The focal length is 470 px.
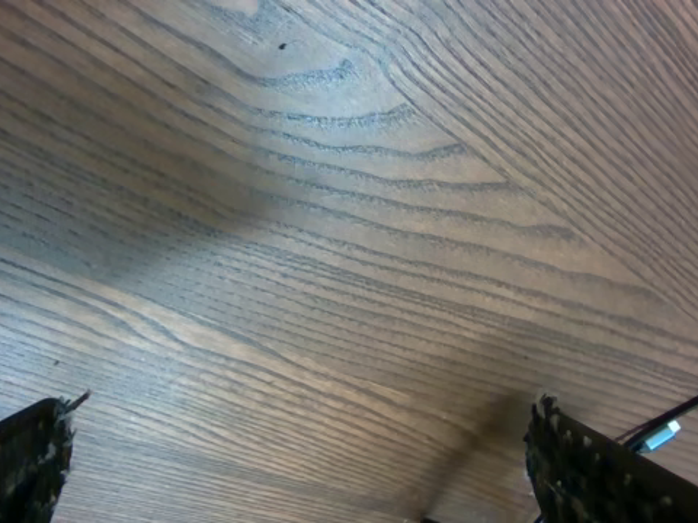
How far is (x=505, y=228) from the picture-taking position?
0.234 meters

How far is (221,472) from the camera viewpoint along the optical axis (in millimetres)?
242

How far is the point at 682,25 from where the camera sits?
0.219m

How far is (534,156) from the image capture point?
0.222m

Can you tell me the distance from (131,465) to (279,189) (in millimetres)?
154

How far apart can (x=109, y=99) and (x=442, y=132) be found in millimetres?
129

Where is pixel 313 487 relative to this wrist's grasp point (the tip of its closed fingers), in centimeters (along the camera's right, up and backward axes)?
(-1.1, -9.6, -17.4)

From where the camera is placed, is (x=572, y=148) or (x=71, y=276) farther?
(x=572, y=148)

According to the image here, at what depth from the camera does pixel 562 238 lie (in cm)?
24.9

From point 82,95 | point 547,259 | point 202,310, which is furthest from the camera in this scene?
point 547,259

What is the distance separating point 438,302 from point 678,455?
290 mm

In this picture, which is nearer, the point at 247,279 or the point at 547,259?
the point at 247,279

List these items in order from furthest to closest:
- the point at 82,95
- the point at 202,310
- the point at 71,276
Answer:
the point at 202,310
the point at 71,276
the point at 82,95

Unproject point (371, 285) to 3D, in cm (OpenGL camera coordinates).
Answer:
(1.0, -1.1, -22.2)

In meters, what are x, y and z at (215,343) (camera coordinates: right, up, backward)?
(-0.060, -0.037, -0.207)

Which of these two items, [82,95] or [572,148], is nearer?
[82,95]

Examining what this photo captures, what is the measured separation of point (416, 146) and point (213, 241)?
0.304ft

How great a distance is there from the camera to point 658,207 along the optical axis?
10.33 inches

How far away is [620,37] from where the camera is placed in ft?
0.690

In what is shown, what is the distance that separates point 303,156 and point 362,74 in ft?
0.124

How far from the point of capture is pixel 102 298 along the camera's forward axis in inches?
7.12

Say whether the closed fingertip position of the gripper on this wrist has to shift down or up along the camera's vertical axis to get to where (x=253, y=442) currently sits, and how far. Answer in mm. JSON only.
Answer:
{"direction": "down", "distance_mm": 60}

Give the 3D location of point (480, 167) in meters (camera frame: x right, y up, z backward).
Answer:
(0.057, 0.041, -0.215)

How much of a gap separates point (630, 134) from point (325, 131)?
15.1cm

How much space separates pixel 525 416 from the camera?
0.997ft

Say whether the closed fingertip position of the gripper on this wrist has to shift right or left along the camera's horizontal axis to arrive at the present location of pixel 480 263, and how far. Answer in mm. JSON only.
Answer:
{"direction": "right", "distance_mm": 73}

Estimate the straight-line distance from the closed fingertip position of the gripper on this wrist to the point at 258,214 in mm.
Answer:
111
